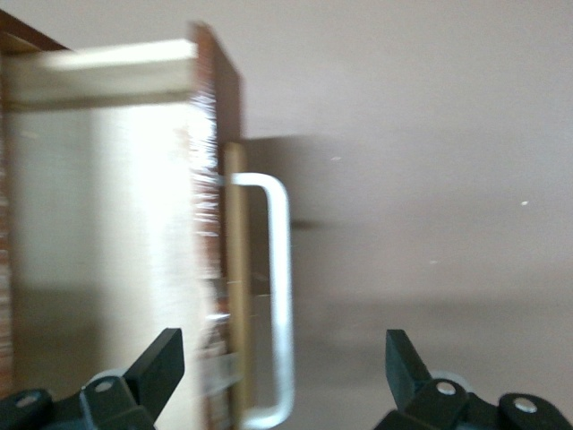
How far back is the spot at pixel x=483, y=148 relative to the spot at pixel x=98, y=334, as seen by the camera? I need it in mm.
Estimated 94 mm.
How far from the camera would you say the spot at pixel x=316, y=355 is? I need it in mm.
370 mm from the camera.
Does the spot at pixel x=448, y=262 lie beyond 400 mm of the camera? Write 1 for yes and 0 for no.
0
